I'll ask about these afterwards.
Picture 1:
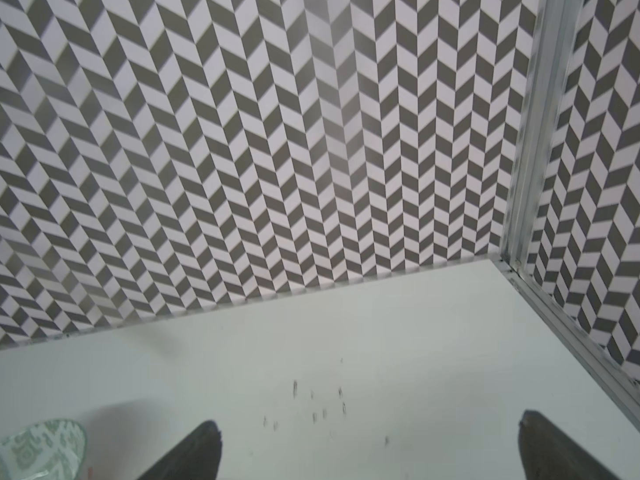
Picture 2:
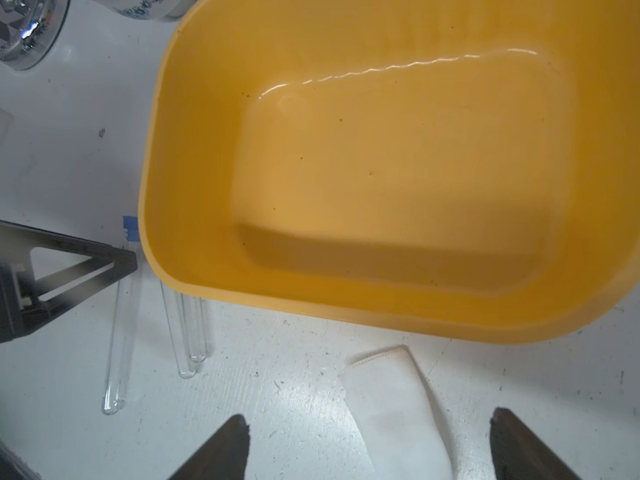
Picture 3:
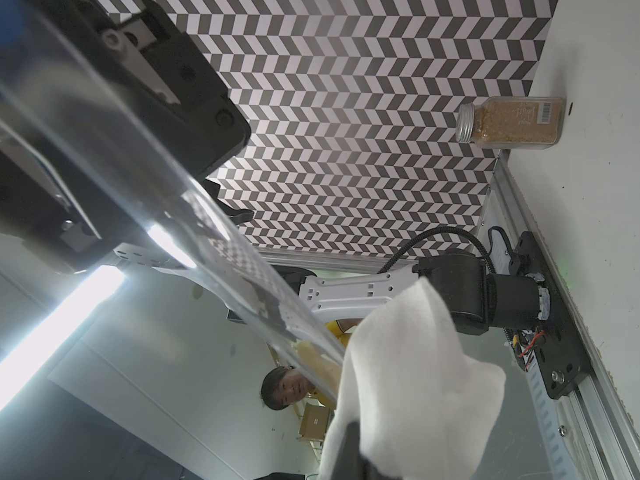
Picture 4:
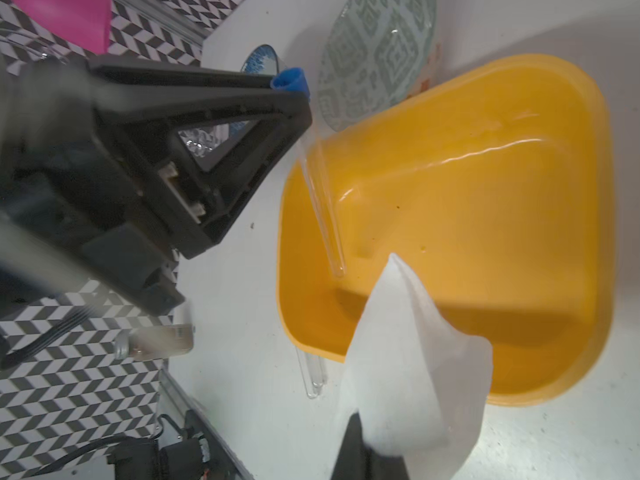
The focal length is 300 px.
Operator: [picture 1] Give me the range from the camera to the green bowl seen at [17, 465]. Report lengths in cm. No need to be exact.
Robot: 27
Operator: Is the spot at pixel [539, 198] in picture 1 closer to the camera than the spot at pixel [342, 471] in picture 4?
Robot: No
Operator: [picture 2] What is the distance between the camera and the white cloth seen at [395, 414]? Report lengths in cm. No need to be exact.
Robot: 16
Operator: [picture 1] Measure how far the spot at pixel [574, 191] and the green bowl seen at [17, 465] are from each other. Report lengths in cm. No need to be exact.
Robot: 63
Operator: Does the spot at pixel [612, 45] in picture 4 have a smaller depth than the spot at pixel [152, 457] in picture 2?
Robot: Yes
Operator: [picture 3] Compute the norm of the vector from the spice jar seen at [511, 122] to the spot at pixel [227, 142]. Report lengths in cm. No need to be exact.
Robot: 33
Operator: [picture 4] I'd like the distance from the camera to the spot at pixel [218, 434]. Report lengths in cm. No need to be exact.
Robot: 46
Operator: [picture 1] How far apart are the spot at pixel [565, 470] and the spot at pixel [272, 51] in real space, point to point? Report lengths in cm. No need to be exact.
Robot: 41
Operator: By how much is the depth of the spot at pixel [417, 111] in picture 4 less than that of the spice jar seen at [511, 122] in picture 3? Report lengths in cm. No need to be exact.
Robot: 14
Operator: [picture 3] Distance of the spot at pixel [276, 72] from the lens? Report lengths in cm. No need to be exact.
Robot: 53
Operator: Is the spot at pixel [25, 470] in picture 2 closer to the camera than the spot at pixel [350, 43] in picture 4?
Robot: No
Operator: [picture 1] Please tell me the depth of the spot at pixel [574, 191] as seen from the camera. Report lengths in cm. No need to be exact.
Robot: 34
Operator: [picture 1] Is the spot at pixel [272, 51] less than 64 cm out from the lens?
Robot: Yes
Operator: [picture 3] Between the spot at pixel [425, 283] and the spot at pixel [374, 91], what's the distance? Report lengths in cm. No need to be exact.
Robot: 50
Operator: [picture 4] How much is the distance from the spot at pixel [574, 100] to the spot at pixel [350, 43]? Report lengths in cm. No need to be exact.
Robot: 20
